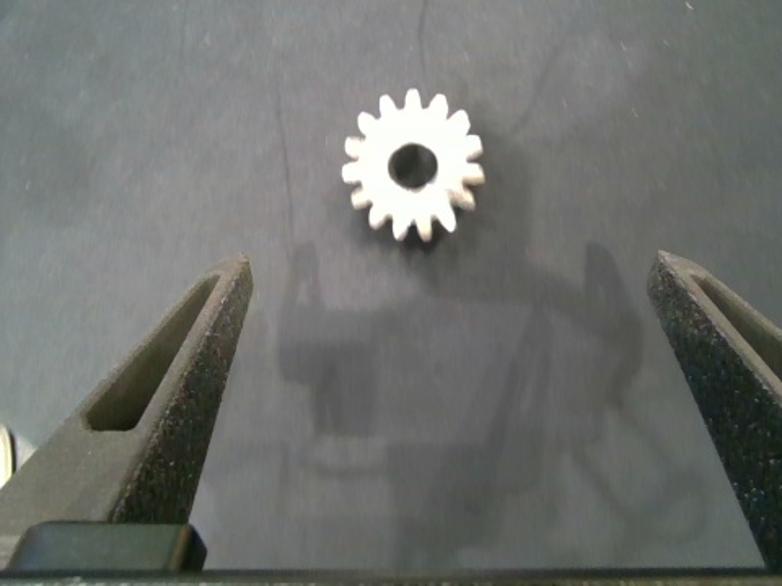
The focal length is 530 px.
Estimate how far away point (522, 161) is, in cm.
17.5
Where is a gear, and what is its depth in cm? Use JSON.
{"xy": [414, 168], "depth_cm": 16.2}
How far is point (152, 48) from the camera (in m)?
0.179
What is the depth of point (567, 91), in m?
0.168
